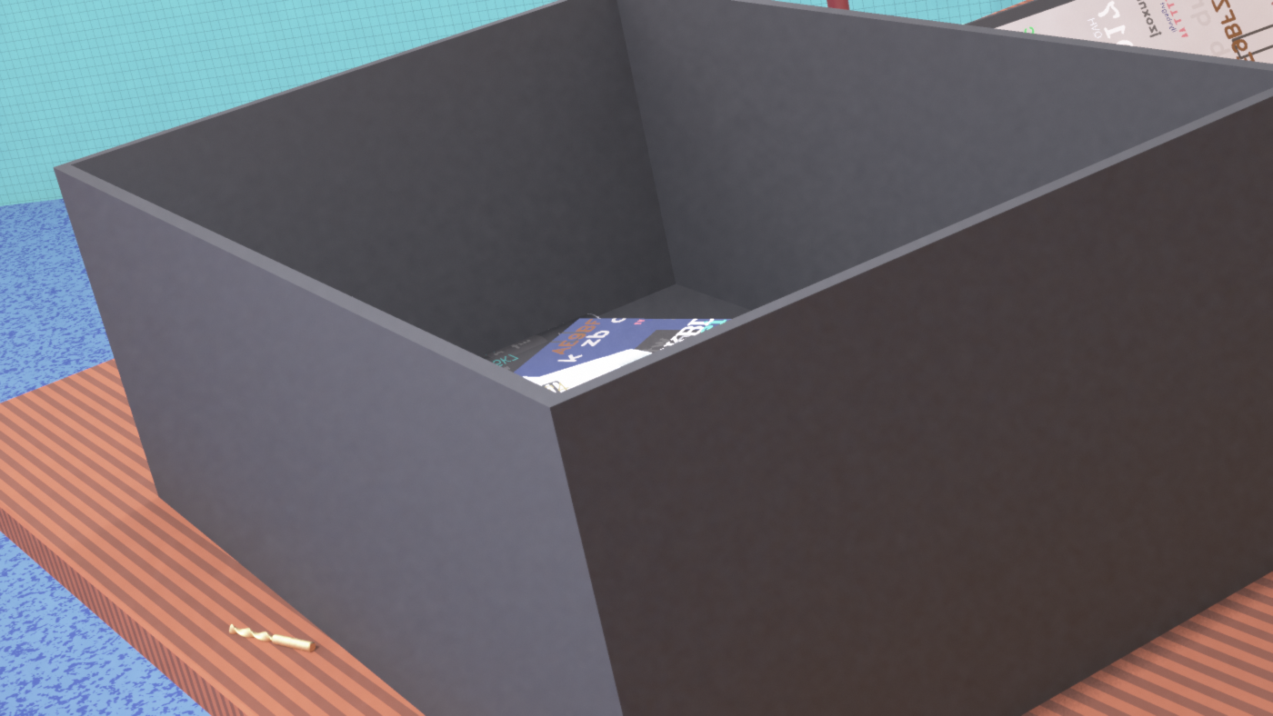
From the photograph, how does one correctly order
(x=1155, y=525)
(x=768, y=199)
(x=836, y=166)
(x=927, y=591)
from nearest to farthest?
(x=927, y=591) → (x=1155, y=525) → (x=836, y=166) → (x=768, y=199)

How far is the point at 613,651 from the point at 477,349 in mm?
643

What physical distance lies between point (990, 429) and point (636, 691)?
7.26 inches

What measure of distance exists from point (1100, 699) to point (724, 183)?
0.556 meters

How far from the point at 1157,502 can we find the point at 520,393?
1.034ft

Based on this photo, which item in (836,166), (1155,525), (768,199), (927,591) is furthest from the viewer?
(768,199)

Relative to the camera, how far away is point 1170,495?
898mm

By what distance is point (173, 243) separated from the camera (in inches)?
41.46

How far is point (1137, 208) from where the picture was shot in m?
0.850

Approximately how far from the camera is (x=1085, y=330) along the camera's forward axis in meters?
0.849

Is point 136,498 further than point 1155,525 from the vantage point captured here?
Yes

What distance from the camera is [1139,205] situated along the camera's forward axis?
0.850 m

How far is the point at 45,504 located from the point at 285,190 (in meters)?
0.257

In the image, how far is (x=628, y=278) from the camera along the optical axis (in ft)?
4.706

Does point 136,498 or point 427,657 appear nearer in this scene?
point 427,657

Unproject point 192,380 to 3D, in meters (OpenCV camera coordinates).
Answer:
(-0.242, 0.012, 1.120)

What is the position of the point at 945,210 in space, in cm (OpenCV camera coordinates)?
(17.3, -8.3, 115.3)

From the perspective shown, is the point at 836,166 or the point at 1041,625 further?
the point at 836,166

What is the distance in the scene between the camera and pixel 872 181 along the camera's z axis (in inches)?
47.39

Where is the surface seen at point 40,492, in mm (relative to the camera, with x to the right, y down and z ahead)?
(-389, 87, 1343)

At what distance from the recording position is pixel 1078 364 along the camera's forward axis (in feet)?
2.793

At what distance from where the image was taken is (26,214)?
182.74 inches

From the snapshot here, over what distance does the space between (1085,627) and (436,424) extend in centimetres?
29.5
